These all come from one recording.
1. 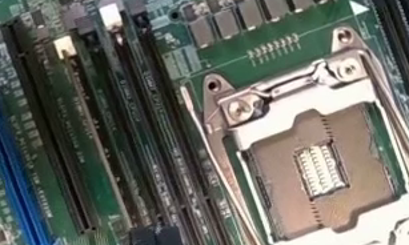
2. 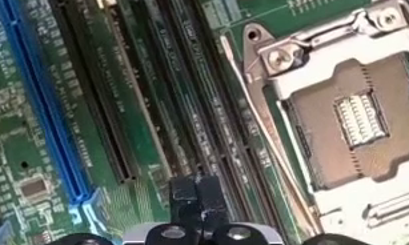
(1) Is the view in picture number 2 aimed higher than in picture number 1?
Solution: no
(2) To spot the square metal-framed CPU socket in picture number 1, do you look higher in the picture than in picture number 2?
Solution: no
